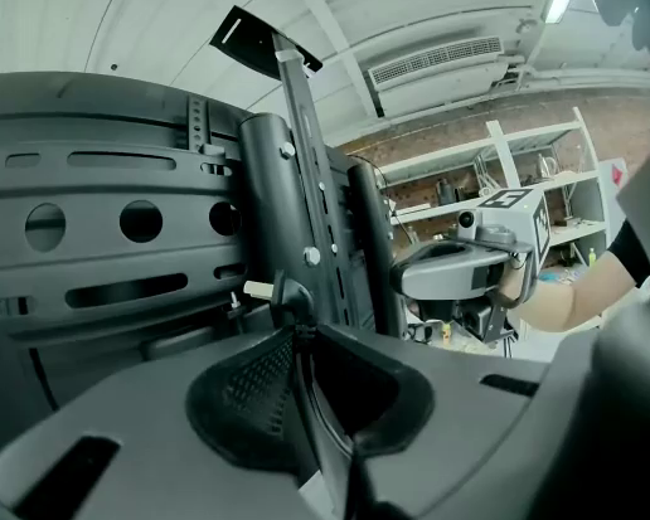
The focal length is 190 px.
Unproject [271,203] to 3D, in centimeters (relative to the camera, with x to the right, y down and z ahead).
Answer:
(-4.0, -4.3, 13.7)

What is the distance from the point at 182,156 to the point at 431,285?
0.729 feet

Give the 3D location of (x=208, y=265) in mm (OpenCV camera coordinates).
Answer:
(-88, 6, 130)

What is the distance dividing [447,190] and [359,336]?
1681 mm

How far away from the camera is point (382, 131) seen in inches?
76.63

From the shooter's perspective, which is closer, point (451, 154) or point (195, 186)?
point (195, 186)

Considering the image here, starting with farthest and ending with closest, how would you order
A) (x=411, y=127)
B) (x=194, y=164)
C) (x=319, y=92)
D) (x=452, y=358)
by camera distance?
(x=411, y=127) > (x=319, y=92) > (x=194, y=164) > (x=452, y=358)

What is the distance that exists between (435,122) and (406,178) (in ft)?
2.512

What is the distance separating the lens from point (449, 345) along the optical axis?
1.617 m

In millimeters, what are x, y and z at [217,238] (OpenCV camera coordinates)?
(-86, -16, 137)

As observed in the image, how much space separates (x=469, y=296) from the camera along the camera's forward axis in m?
0.142

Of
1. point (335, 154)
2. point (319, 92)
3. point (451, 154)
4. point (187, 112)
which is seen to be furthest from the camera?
point (319, 92)

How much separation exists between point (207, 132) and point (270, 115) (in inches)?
4.92

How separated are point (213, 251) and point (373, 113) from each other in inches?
95.21

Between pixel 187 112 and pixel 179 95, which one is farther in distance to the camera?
pixel 179 95

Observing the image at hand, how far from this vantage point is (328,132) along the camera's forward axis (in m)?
2.172

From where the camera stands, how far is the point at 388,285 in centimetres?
32.0

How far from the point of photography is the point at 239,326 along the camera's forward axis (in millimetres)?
195

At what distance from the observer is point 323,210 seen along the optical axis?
25.6 cm

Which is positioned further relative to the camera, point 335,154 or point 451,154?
point 451,154

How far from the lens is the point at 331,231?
266 millimetres

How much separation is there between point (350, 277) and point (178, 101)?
39.7 cm

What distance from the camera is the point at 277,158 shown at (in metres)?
0.135
